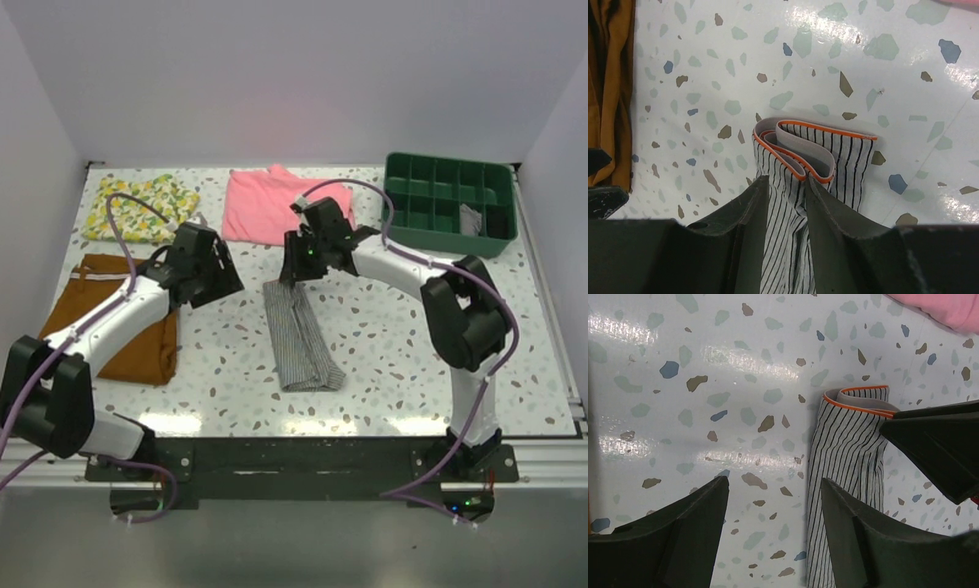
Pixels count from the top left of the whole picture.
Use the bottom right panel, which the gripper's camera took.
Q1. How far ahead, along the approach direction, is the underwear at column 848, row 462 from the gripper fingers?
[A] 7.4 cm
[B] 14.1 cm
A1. A

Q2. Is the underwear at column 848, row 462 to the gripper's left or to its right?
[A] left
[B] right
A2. B

